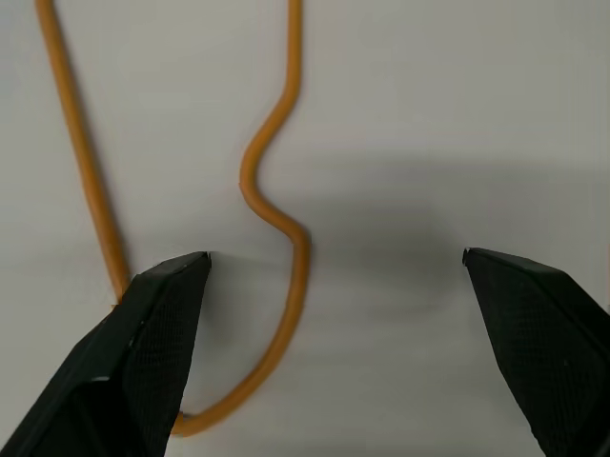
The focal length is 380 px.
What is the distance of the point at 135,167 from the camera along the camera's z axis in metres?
0.102

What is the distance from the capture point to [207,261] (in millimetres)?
98

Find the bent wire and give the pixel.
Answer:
(303, 275)

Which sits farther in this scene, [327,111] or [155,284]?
[327,111]

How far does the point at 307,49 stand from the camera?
0.106 meters

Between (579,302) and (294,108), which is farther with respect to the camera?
(294,108)

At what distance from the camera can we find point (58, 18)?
106mm

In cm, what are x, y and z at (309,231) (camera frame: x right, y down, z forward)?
(0.2, 0.1, 10.2)

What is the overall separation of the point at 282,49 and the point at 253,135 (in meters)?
0.027

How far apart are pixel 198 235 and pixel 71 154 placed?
42mm

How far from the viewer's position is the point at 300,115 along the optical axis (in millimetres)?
104

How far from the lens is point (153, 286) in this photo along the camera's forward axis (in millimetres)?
71

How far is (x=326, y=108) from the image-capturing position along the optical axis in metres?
0.105

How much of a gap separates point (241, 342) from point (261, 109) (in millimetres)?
64

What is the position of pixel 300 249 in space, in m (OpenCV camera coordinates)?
(0.000, 0.006, 0.100)

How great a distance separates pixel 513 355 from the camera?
3.11 inches
